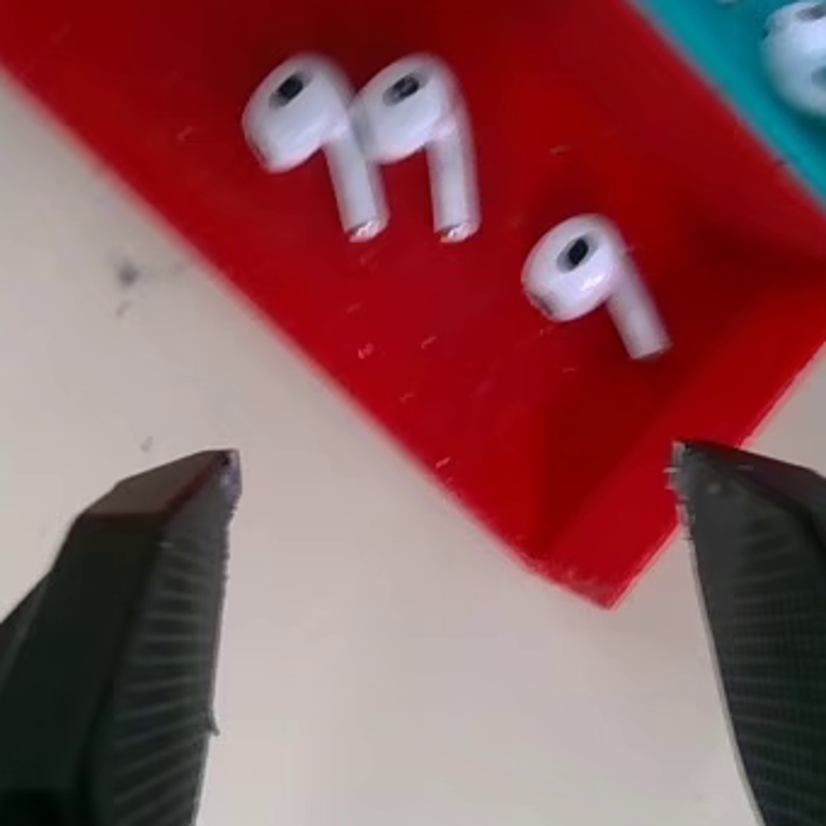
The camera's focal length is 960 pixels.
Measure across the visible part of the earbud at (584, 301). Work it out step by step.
Actual size ≈ 2.1 cm
Endpoints: (551, 318), (637, 275)
Apparent size = √((637 - 551)² + (318 - 275)²) = 96 px
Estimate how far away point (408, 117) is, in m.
0.183
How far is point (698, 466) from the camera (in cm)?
9.8
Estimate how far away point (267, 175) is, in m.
0.186
